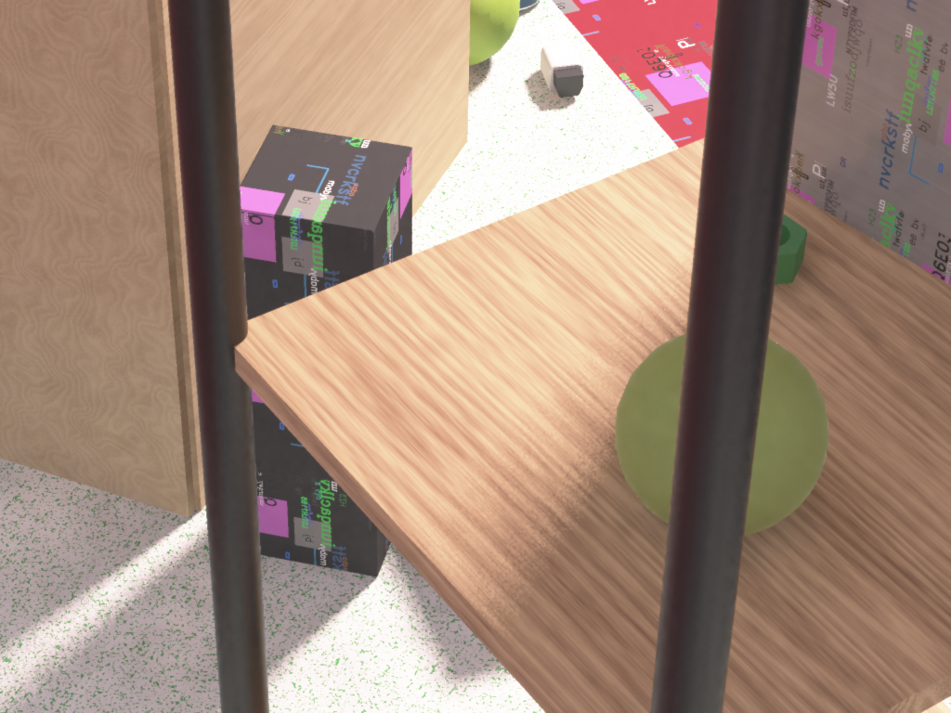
Query: What's the distance from my viewpoint to the plug seen at <562, 69>?
(A) 89 in
(B) 60 in
Result: (B) 60 in
Query: Need depth of point <697, 259> from the camera.
(A) 33 in
(B) 22 in
Result: (B) 22 in
Query: What's the range from the camera to point <291, 491>?
(A) 47 in
(B) 102 in
Result: (A) 47 in
